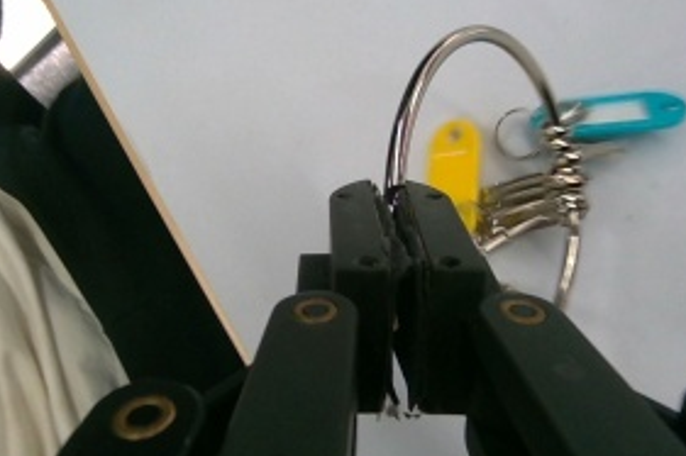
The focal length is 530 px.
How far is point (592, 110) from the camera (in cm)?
18.7
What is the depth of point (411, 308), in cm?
8.6
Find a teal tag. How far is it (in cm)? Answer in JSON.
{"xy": [616, 113], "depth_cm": 18.5}
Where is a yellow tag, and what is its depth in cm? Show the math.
Location: (455, 159)
Edge pixels: (426, 171), (479, 176)
Span in the image = √((479 − 426)² + (176 − 171)²) = 53 px
True span ≈ 1.9 cm
Depth = focal length × true span ÷ span in the image = 530 × 1.9 ÷ 53 = 19.0 cm
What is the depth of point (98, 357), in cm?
32.4
